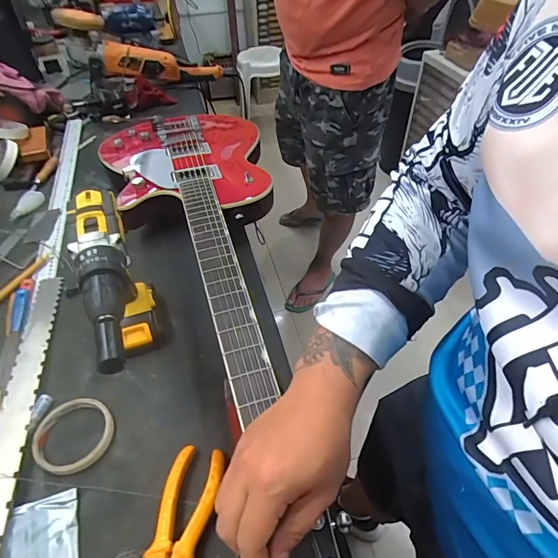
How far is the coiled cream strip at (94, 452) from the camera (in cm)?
46.4
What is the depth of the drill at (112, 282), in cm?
46.0
